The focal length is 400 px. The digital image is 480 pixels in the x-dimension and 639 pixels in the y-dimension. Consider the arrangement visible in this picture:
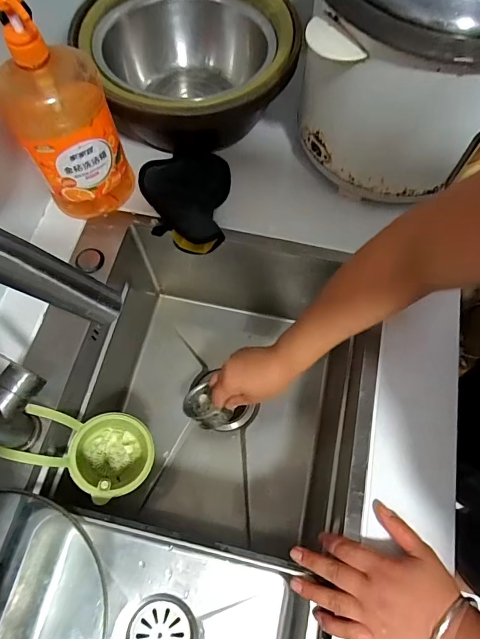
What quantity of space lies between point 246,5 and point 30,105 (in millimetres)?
396

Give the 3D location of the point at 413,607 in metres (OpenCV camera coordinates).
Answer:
(0.162, 0.270, 0.360)

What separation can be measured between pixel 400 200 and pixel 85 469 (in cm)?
57.6

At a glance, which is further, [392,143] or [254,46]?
[254,46]

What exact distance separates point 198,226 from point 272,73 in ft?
0.699

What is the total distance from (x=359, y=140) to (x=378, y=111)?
0.044 metres

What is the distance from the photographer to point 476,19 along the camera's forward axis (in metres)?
0.383

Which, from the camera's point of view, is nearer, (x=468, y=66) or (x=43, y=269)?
(x=43, y=269)

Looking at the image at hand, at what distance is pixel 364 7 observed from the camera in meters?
0.398

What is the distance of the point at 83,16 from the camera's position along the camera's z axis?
2.035ft

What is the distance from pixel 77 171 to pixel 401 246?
0.403m

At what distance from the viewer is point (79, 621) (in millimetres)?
487

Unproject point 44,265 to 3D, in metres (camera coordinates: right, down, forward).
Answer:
(-0.094, -0.026, 0.193)

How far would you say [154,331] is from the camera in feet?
2.409

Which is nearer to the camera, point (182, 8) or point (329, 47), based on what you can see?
point (329, 47)

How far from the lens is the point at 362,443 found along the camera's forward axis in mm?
468

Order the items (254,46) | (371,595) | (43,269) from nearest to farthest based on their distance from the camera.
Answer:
(43,269), (371,595), (254,46)

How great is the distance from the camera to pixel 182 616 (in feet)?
1.574

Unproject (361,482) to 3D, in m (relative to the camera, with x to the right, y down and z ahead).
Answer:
(0.139, 0.187, 0.448)

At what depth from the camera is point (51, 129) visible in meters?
0.471

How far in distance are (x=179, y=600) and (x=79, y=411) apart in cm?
27.0

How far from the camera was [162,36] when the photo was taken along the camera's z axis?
0.654 meters

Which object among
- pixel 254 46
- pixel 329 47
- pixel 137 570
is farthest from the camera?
pixel 254 46
